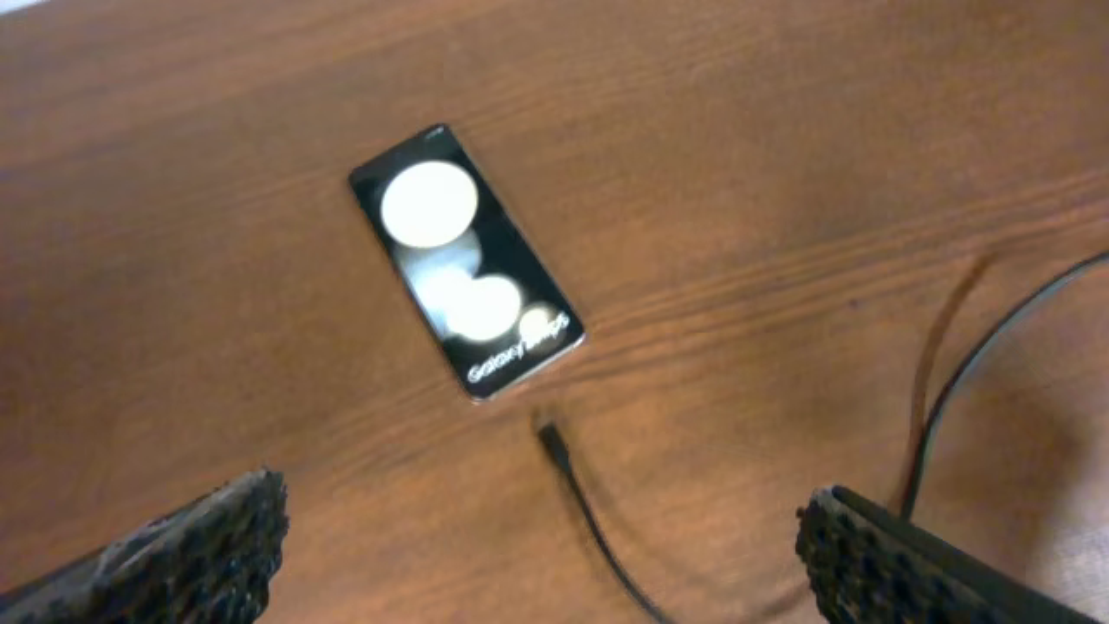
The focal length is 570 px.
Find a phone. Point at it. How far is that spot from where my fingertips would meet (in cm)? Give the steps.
Where the fingertips would meet: at (550, 512), depth ≈ 9.5 cm
Phone: at (503, 321), depth ≈ 29.9 cm
Ahead = object depth - fingertip depth = 29.9 - 9.5 = 20.4 cm
Right of the fingertips ≈ -2.7 cm
Down from the fingertips ≈ -2.9 cm
Total distance = √(ahead² + right² + down²) = √(20.4² + (-2.7)² + (-2.9)²) = 20.8 cm
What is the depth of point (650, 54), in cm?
35.8
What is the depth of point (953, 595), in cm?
6.4
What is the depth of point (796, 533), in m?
0.260
